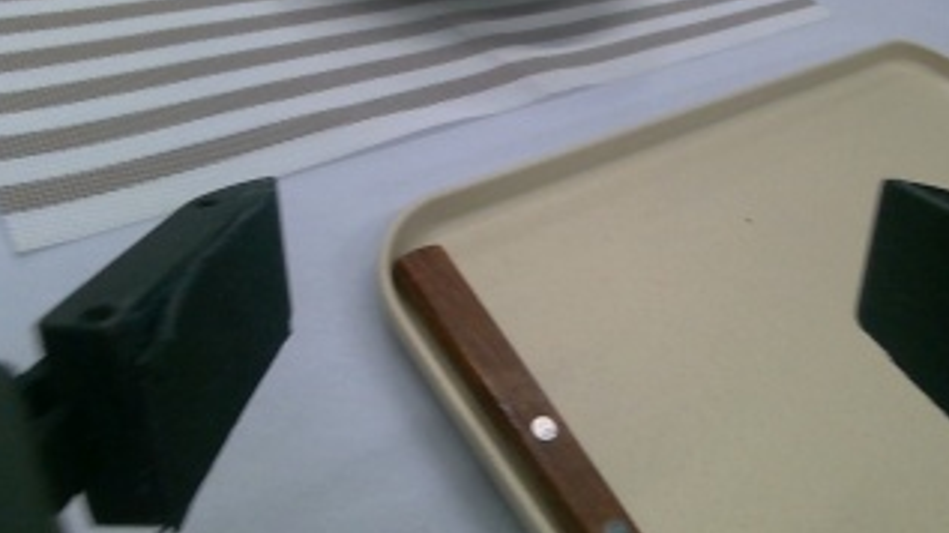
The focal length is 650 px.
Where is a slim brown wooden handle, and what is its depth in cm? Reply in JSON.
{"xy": [582, 504], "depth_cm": 14.6}
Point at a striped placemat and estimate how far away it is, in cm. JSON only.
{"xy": [187, 46], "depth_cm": 24.8}
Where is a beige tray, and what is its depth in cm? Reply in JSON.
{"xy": [657, 253], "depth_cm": 22.5}
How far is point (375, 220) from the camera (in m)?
0.209
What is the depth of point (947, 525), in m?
0.178
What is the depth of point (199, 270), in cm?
7.1
